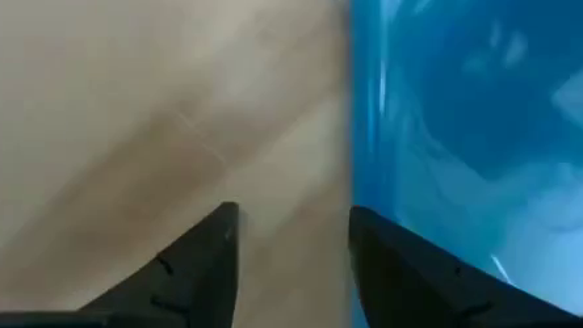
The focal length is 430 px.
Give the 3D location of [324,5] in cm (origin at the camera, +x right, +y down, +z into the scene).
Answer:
(0.7, -3.6, 9.6)

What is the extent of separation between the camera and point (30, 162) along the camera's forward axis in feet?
0.27

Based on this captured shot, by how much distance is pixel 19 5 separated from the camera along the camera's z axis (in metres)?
0.08

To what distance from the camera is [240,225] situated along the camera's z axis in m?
0.10

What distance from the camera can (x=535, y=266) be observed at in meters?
0.14

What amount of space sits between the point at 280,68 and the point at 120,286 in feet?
0.18

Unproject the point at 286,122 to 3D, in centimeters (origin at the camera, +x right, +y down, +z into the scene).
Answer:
(-0.1, -1.0, 9.8)

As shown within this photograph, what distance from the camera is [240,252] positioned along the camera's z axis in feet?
0.33

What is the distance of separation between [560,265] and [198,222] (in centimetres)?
11.6

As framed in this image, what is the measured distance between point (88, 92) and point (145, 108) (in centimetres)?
1.2

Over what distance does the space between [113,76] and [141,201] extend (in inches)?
1.07

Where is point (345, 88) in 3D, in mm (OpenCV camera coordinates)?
(13, -18, 102)

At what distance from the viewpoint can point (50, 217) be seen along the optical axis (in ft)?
0.28

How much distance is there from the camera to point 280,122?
9.8 cm

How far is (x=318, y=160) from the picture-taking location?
102 millimetres

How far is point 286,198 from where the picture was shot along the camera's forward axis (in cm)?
10.2

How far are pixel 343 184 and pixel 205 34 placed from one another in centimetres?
4.8

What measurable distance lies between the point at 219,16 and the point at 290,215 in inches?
1.91
